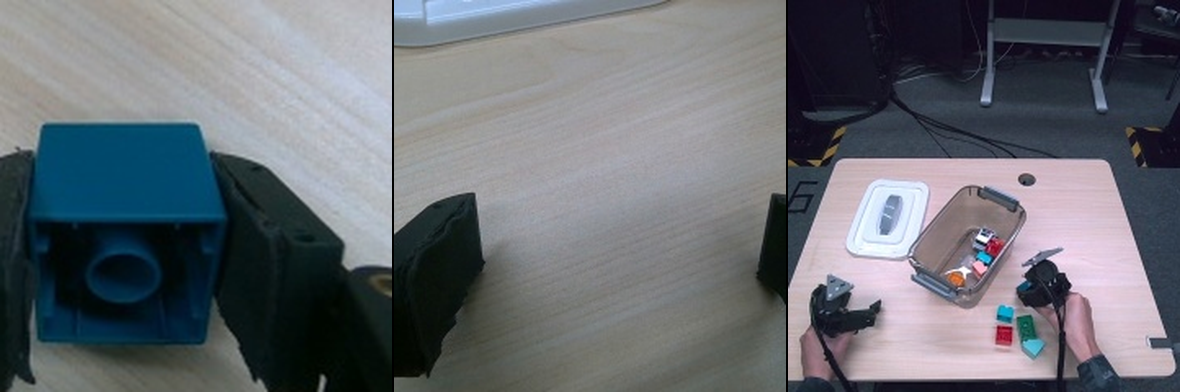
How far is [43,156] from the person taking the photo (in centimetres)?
8.7

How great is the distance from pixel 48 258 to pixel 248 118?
0.195 feet

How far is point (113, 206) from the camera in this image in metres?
0.08

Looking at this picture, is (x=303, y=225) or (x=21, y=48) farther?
(x=21, y=48)

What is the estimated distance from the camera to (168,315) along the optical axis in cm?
9.0

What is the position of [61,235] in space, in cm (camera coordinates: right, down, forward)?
(-2.2, 0.7, 8.7)

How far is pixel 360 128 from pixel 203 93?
0.04 metres

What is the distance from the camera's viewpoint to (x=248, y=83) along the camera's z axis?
0.13 metres

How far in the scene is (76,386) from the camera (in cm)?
10.9

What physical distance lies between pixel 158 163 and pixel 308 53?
0.06m

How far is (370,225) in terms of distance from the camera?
0.411 ft

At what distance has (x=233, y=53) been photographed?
0.417 feet

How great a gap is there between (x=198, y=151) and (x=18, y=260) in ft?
0.12

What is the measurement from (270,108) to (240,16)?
23 millimetres

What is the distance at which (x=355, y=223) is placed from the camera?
0.12 meters

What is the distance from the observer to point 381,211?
0.13 metres

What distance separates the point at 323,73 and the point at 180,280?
0.06 meters

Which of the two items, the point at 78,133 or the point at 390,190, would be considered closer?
the point at 78,133

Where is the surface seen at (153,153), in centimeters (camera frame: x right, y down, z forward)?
(-0.7, -0.7, 9.1)

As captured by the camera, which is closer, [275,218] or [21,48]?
[275,218]

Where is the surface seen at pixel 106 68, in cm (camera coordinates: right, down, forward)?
(-2.0, -2.9, 12.1)
